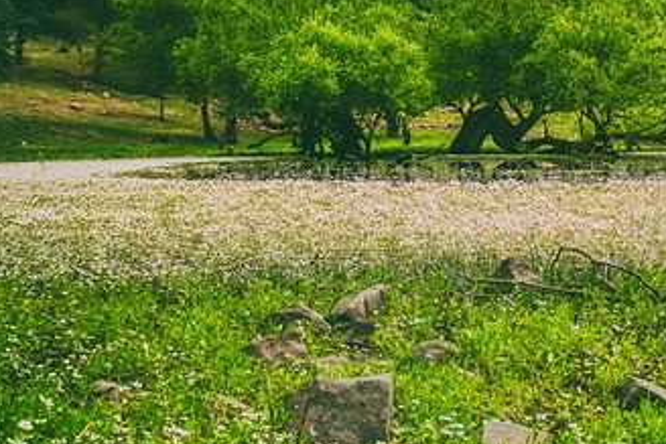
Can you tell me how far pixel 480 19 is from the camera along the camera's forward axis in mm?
40681

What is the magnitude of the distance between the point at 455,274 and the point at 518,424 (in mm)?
4823

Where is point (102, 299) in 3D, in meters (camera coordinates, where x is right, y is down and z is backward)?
(-2.73, 0.91, -10.60)

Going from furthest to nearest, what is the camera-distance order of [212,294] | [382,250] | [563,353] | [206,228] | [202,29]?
[202,29] > [206,228] > [382,250] > [212,294] > [563,353]

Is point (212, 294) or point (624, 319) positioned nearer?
point (624, 319)

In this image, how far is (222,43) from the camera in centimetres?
5003

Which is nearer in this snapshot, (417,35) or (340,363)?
(340,363)

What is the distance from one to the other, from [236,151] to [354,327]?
144 ft

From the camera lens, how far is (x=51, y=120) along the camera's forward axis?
57.7 metres

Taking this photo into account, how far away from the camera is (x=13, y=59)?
73.4 m

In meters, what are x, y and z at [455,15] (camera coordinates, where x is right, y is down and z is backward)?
(6.17, -10.44, -41.26)

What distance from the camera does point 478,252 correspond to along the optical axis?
13.2 meters

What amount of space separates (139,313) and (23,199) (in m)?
14.9

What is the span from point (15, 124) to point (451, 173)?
3417 centimetres

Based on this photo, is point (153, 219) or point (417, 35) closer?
point (153, 219)

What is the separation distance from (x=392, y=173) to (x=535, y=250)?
737 inches

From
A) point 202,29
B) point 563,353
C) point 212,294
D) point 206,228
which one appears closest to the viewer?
point 563,353

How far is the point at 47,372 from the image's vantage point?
771 centimetres

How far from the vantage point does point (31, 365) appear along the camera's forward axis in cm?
769

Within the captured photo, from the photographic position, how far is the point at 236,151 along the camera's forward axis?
52.0 meters

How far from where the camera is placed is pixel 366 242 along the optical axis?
14.7 meters

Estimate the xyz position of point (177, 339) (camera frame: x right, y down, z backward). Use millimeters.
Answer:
(-1470, 1125, -8430)

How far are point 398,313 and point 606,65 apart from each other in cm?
3164
